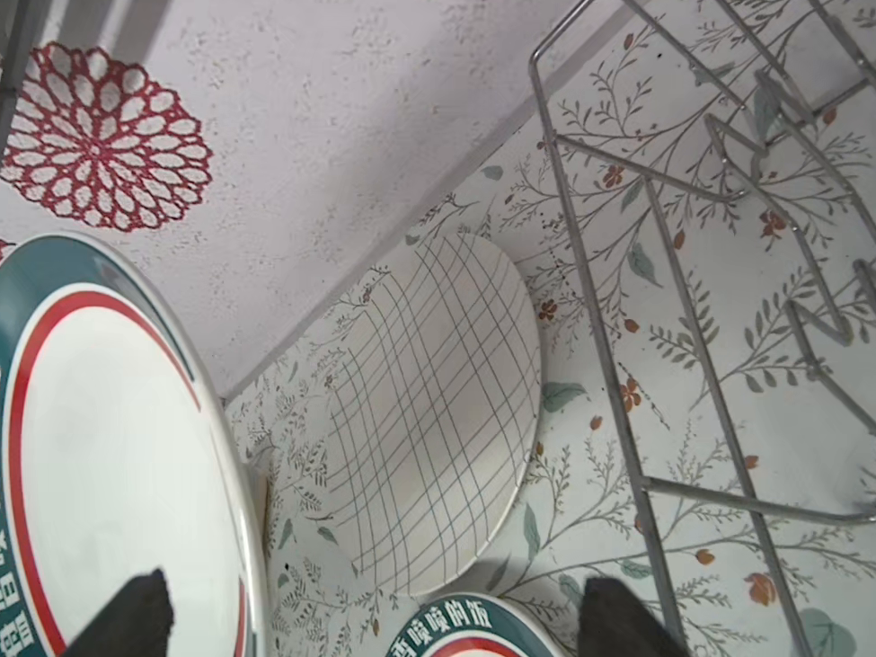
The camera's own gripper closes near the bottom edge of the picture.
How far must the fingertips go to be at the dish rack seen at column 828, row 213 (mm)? Something like 298 mm.
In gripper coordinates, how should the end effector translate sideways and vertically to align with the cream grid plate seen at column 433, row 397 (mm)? It's 42 mm to the right and 204 mm down in the gripper's frame.
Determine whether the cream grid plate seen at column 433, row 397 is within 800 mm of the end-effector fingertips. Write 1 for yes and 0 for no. 1
